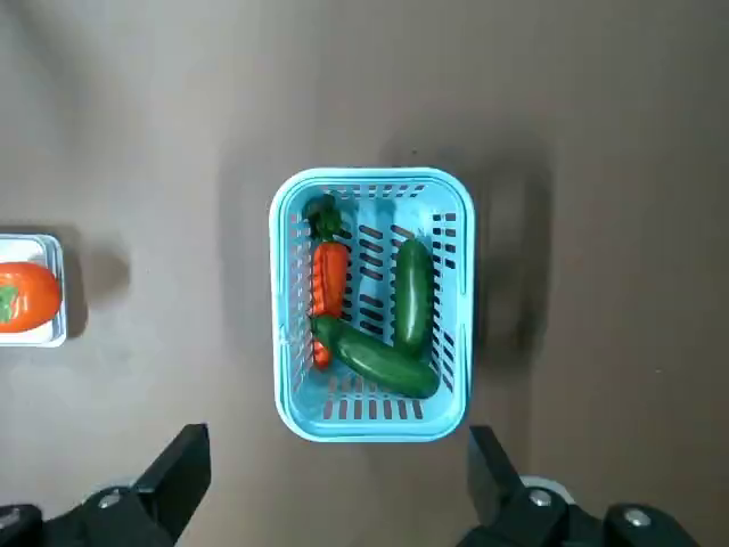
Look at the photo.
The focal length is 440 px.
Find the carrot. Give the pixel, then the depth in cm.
(328, 284), 54.7 cm

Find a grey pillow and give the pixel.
I don't see any grey pillow in this image.

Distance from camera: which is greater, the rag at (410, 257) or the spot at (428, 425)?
I can't spot any rag.

